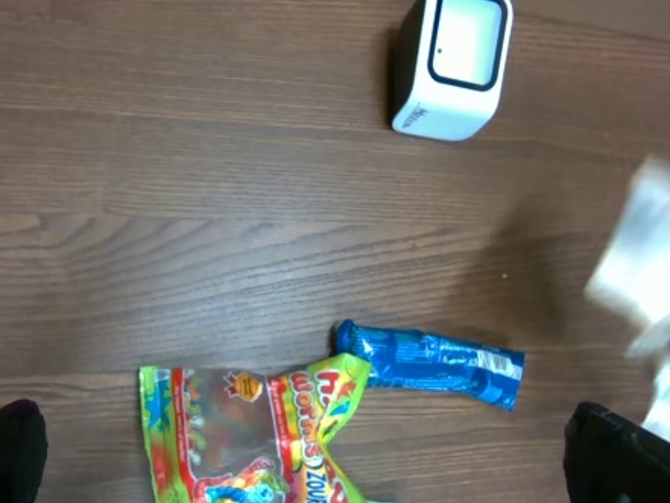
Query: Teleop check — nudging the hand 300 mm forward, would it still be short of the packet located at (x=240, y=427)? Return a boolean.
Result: False
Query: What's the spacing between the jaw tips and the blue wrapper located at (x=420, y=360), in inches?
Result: Around 13.6 in
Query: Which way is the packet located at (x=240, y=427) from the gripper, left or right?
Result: Left
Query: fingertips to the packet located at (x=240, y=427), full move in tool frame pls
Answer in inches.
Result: 1.7 in to the left, 8.0 in down, 7.9 in forward
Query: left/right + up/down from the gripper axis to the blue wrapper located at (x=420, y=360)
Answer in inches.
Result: 4.1 in to the right, 7.6 in down
